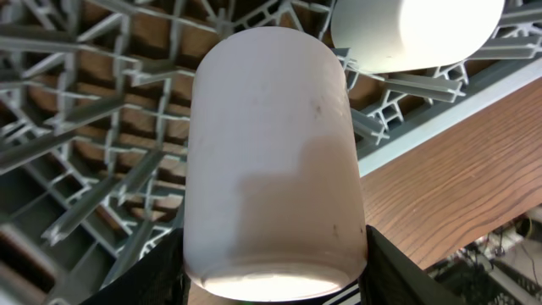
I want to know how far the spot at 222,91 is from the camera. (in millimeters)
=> around 92 millimeters
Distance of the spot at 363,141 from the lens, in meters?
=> around 0.266 meters
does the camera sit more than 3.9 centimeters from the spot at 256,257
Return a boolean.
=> true
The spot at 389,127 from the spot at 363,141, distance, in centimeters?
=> around 2.7 centimeters
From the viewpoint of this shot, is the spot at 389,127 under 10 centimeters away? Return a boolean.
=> false
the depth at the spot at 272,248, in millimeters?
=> around 70 millimeters
